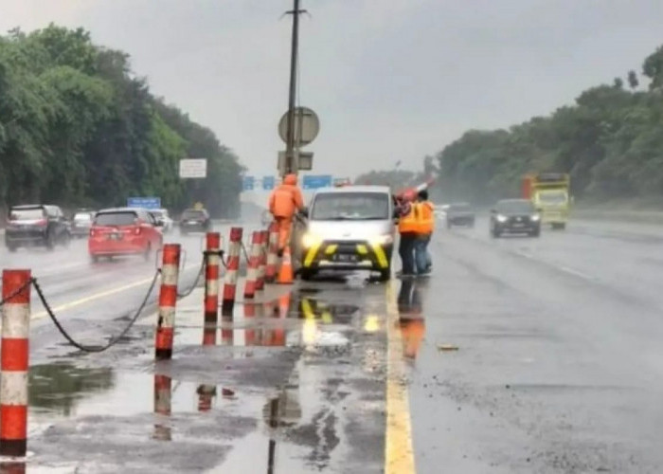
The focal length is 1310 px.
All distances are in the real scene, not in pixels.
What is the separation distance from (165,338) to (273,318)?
436 cm

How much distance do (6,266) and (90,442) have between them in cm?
2554

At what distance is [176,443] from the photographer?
25.2 ft

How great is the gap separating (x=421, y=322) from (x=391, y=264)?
34.3ft

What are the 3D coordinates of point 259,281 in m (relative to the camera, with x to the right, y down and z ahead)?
(-1.12, 0.69, 20.55)

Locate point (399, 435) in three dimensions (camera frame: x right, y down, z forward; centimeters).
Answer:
(42, 122, 805)

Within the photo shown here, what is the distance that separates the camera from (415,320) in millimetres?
15961

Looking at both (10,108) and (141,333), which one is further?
(10,108)

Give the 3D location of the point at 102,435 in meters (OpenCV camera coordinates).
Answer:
(-1.38, 1.19, 7.89)

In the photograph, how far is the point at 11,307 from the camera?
25.5ft

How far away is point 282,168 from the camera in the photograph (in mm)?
28562

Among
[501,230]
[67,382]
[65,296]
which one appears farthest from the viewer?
[501,230]

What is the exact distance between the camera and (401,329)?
1483 cm

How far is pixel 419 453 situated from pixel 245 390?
2540 mm

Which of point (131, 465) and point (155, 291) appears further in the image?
point (155, 291)

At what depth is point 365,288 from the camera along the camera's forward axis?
875 inches

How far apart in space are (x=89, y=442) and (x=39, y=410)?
4.19 ft

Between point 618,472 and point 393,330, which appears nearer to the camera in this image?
point 618,472

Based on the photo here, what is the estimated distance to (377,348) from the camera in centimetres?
1271

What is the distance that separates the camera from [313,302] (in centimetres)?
1859

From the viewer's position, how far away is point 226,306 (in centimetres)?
1652

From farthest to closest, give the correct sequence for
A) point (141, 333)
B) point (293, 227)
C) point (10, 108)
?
point (10, 108), point (293, 227), point (141, 333)

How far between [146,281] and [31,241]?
2401 cm
